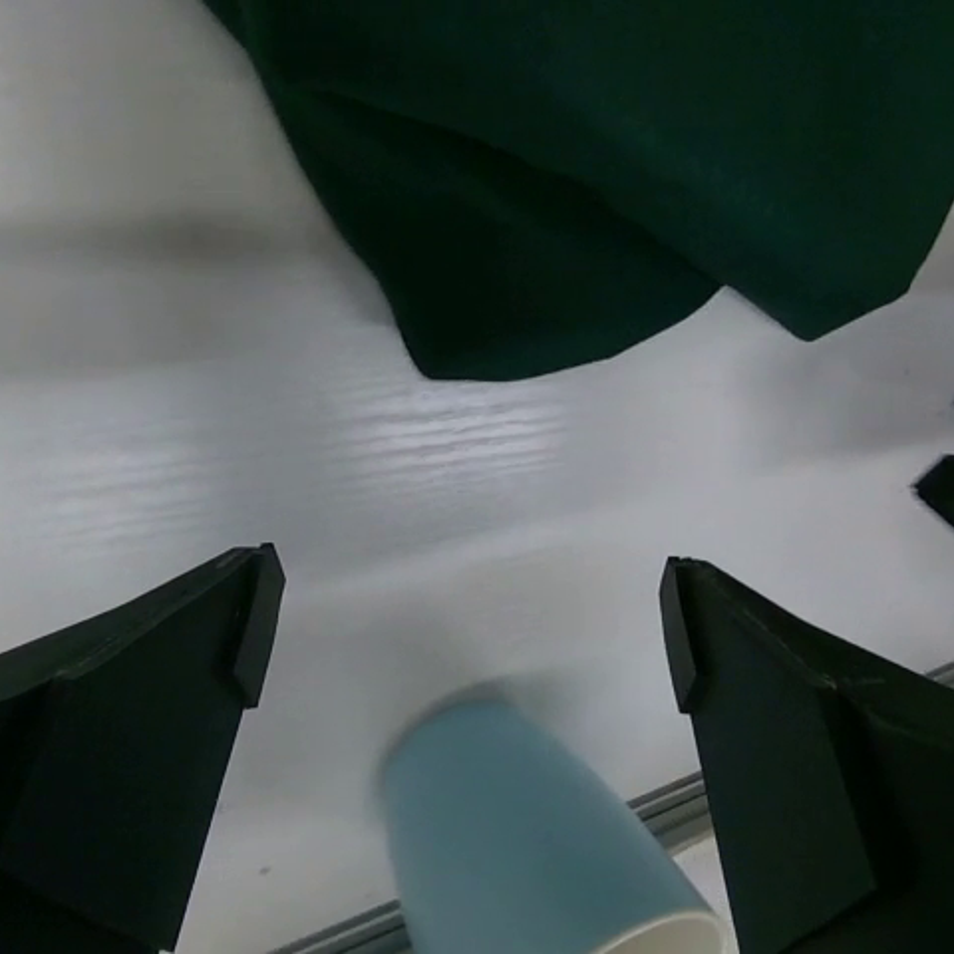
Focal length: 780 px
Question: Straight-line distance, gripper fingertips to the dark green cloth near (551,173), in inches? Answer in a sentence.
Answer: The dark green cloth is 4.0 in away.

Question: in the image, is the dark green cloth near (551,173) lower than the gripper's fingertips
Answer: No.

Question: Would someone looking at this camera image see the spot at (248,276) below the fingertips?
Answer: No.

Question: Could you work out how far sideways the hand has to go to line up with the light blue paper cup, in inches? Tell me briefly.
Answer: Best guess: 0.5 in right.

